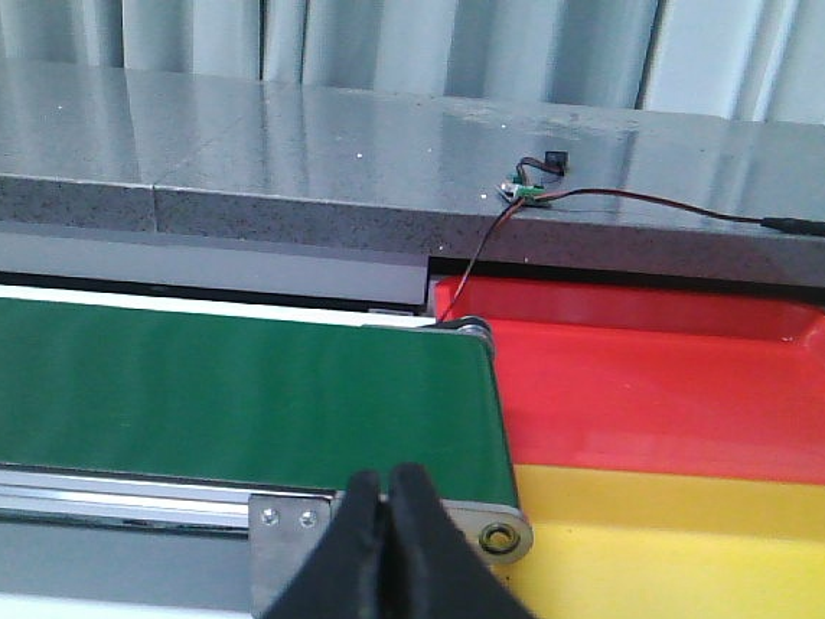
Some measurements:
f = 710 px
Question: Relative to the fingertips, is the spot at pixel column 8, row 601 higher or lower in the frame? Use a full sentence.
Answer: The spot at pixel column 8, row 601 is lower in the frame.

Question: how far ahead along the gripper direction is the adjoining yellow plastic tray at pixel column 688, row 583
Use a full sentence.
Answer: Ignoring sideways offset, the adjoining yellow plastic tray at pixel column 688, row 583 is ahead of the fingertips along the approach axis by 18.4 cm.

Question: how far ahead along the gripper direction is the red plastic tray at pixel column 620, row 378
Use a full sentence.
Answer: Ignoring sideways offset, the red plastic tray at pixel column 620, row 378 is ahead of the fingertips along the approach axis by 38.4 cm.

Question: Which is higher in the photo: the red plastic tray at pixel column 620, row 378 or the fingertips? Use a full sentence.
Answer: The red plastic tray at pixel column 620, row 378 is higher in the photo.

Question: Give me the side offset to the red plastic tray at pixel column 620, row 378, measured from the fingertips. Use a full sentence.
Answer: The lateral shift required before the jaws line up with the red plastic tray at pixel column 620, row 378 is 17.2 cm right.

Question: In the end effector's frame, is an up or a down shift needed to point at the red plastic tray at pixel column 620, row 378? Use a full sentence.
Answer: For pointing at the red plastic tray at pixel column 620, row 378, the required vertical shift in gripper coordinates is down.

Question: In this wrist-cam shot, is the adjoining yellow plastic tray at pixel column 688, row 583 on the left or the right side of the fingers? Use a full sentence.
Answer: The adjoining yellow plastic tray at pixel column 688, row 583 lies to the gripper's right.

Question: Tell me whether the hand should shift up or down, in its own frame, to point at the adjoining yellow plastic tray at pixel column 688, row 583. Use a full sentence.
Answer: To aim directly at the adjoining yellow plastic tray at pixel column 688, row 583, the end effector must shift, in its own frame, down.

